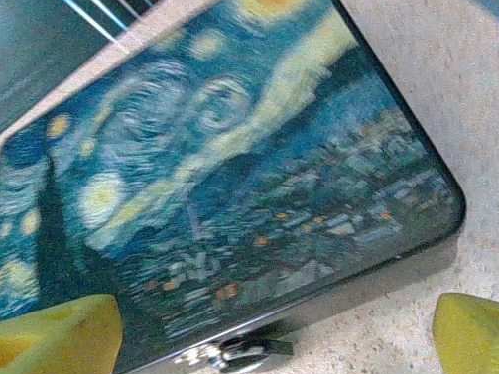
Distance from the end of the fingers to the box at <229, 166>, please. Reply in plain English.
96 millimeters.
